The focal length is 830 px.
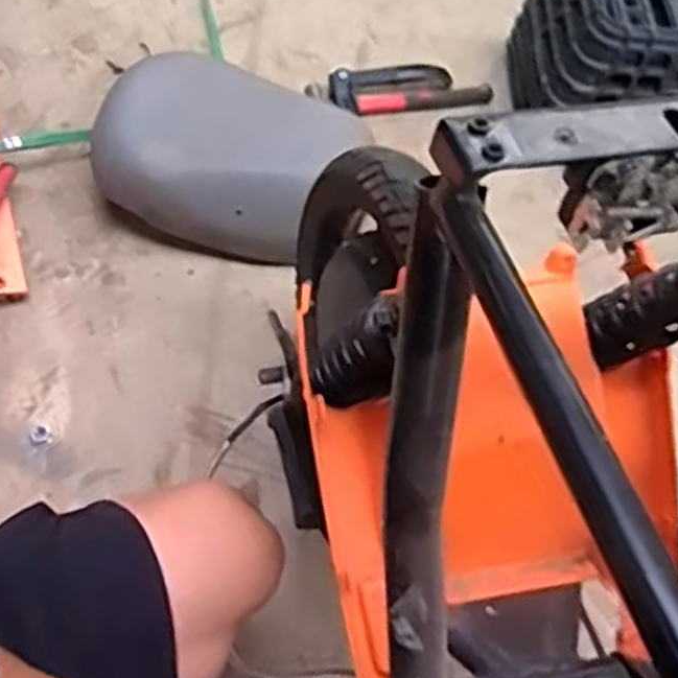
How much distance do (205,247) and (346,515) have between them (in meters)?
0.558

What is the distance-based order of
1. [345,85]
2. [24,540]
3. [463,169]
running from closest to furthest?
[463,169]
[24,540]
[345,85]

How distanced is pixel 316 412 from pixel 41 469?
0.471 metres

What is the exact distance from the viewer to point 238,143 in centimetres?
100.3

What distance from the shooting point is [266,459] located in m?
0.928

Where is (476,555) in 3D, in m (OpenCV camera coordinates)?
(0.093, 0.150, 0.630)

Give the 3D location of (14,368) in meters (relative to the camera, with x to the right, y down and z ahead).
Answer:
(-0.385, 0.035, 0.941)

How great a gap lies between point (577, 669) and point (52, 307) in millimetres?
687

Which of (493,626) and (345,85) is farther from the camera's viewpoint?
(345,85)

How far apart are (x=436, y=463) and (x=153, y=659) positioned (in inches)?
10.43

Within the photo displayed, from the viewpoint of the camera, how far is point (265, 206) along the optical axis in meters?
1.008

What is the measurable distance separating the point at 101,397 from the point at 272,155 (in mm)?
359

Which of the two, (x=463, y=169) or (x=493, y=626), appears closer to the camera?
(x=463, y=169)

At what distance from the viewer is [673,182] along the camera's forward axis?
408 mm

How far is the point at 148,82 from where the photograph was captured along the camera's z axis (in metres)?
1.021

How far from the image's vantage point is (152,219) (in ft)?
3.372

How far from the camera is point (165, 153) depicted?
0.989 m

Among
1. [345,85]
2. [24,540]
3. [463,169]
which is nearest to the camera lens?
[463,169]

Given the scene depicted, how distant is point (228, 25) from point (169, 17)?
9.7 cm

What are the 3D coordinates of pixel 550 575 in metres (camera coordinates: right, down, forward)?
(0.143, 0.163, 0.637)

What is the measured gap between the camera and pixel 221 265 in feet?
3.501

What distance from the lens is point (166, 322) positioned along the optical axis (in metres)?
1.009
